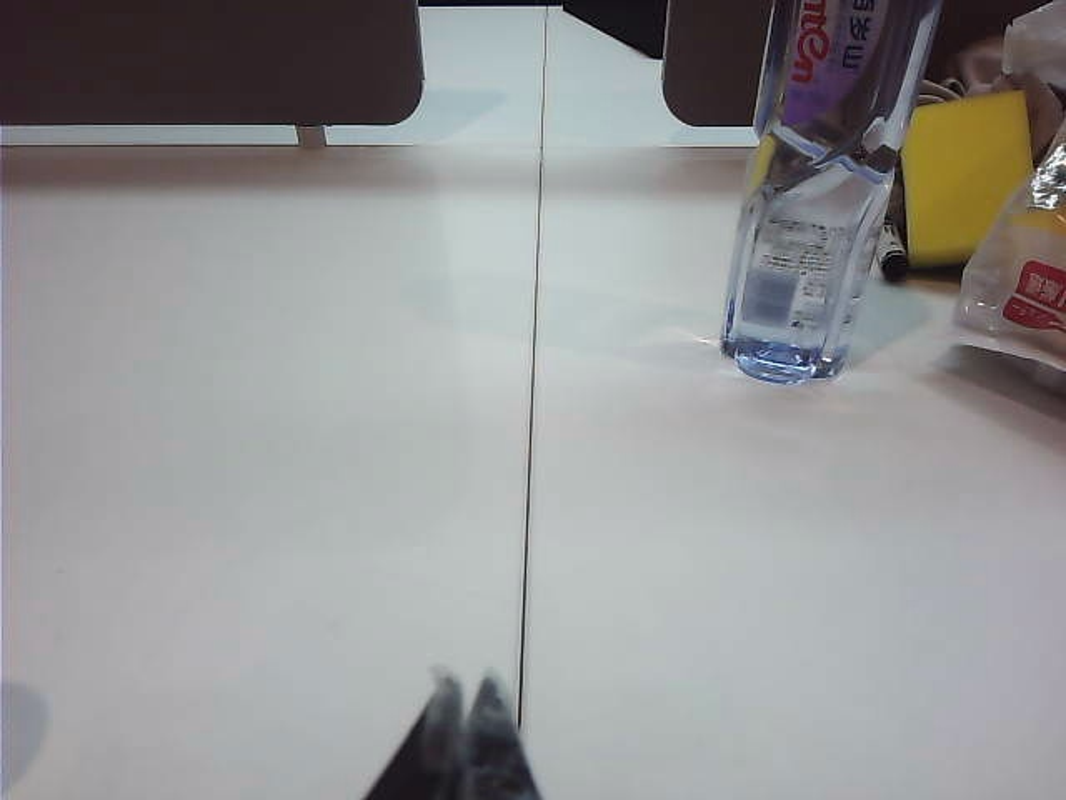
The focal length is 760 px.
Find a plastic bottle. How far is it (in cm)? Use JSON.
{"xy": [845, 59], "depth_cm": 28.8}
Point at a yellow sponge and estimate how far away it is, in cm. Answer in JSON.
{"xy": [968, 157], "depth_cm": 45.0}
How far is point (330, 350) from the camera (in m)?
0.40
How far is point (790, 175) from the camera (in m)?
0.33
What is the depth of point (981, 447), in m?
0.33
